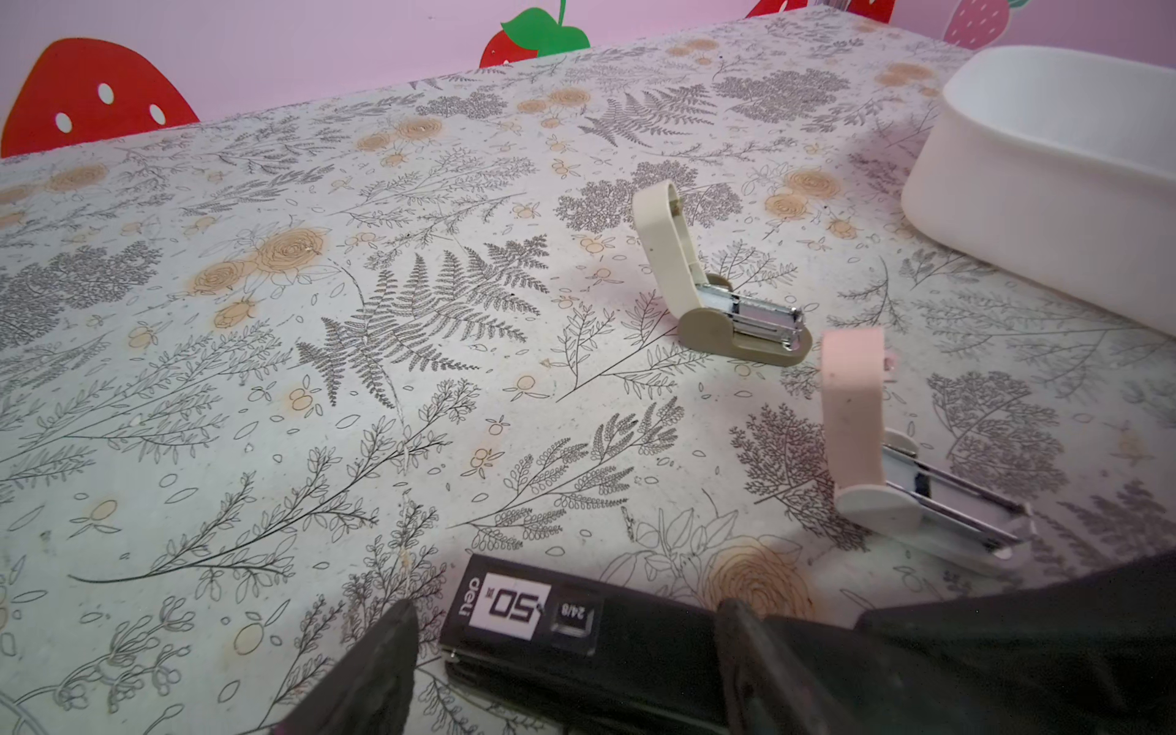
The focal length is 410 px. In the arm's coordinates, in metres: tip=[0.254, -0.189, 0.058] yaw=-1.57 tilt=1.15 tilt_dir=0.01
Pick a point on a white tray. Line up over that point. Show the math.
White tray: pixel (1050, 211)
Going straight down, the gripper lands at: (569, 634)
Offset right in the picture ≈ 0.249 m
Offset up in the picture ≈ 0.176 m
Picture right, in the arm's axes = (cos(yaw), sin(yaw)) = (cos(-1.57), sin(-1.57)) = (0.001, -1.000)
Picture up, in the arm's axes = (-sin(yaw), cos(yaw)) = (1.000, 0.001)
Move = offset right × picture right + offset up × picture up = 0.249 × (0.001, -1.000) + 0.176 × (1.000, 0.001) = (0.176, -0.249) m
Goal = tip + move = (0.254, -0.189) + (0.176, -0.249) = (0.430, -0.438) m
Distance to move = √(0.176² + (-0.249)²) = 0.305 m
Lined up before the move (within 0.02 m)? 0.305 ≥ 0.02, so no
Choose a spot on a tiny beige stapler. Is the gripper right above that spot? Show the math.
Tiny beige stapler: pixel (732, 311)
Going straight down, the gripper lands at: (569, 634)
Offset right in the picture ≈ 0.081 m
Offset up in the picture ≈ 0.135 m
Picture right, in the arm's axes = (cos(yaw), sin(yaw)) = (cos(-1.57), sin(-1.57)) = (0.001, -1.000)
Picture up, in the arm's axes = (-sin(yaw), cos(yaw)) = (1.000, 0.001)
Move = offset right × picture right + offset up × picture up = 0.081 × (0.001, -1.000) + 0.135 × (1.000, 0.001) = (0.135, -0.081) m
Goal = tip + move = (0.254, -0.189) + (0.135, -0.081) = (0.389, -0.270) m
Distance to move = √(0.135² + (-0.081)²) = 0.157 m
Lined up (within 0.02 m)? 0.157 ≥ 0.02, so no
